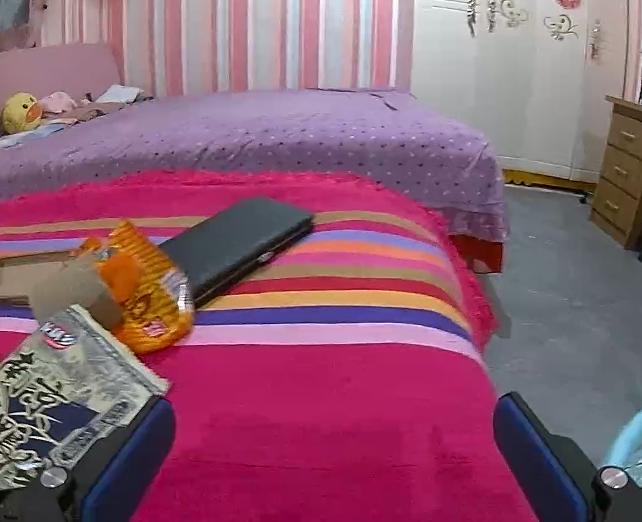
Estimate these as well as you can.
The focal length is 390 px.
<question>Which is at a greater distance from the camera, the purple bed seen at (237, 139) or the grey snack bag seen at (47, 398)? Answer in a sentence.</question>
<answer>It's the purple bed.</answer>
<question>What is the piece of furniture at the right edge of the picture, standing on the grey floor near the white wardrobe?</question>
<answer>It is a brown chest of drawers.</answer>
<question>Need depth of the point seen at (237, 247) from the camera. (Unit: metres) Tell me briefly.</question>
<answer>Approximately 0.30 meters.</answer>
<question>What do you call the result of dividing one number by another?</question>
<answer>The result of a division is called the quotient.</answer>
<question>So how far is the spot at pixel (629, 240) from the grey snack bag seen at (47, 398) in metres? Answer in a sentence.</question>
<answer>I'd say 2.18 meters.</answer>
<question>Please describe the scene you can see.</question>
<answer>A bright pink blanket with colourful stripes fills the foreground, with an orange packet, a silvery bag and a flat black item lying on it. Behind it is a bed with a purple spotted cover, in front of a striped wall and a white wardrobe. A brown chest of drawers stands on the grey floor to the right.</answer>
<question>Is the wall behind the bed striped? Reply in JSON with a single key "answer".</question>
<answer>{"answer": "yes"}</answer>
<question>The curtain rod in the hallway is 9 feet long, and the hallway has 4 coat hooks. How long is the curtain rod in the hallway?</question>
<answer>9 feet</answer>
